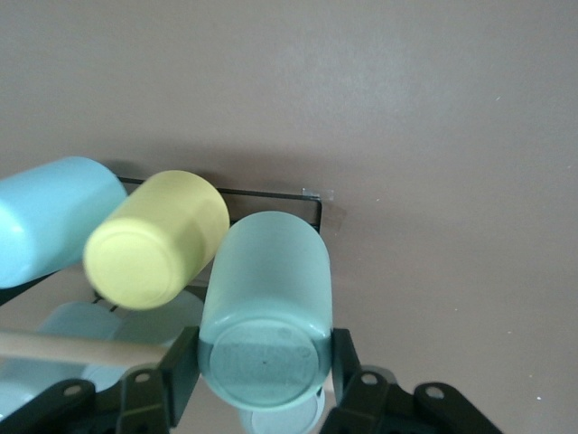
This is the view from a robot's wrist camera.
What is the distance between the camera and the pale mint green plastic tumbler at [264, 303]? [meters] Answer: 0.137
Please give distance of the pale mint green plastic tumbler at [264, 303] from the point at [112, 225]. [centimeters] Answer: 10.0
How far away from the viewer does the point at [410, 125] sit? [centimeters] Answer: 31.8
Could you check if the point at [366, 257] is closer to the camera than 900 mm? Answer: yep
